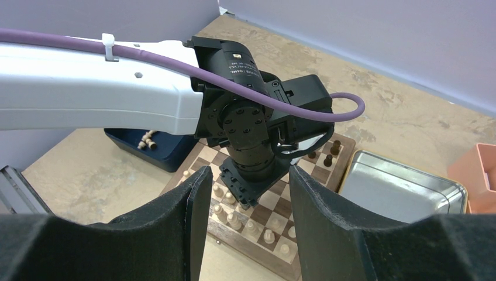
How far am I from the dark blue tray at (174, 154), measured at the fingertips? Answer in a sentence.
The straight-line distance between the gripper tips and the dark blue tray is 38.0 cm.
what sideways move puts the gripper in line with the metal tin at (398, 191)? Answer in a sentence.
The TCP must translate sideways to align with the metal tin, by 27.1 cm to the right.
How far must the end effector move forward until its tips are level with the metal tin? Answer in a sentence.
The gripper's remaining advance to be level with the metal tin is 14.1 cm.
Approach-axis distance from fingertips to the square checked wooden chessboard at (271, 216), please. Answer in a sentence.
The axial distance from the jaws to the square checked wooden chessboard is 9.6 cm.
Does the end effector have to travel left to line up with the square checked wooden chessboard?
No
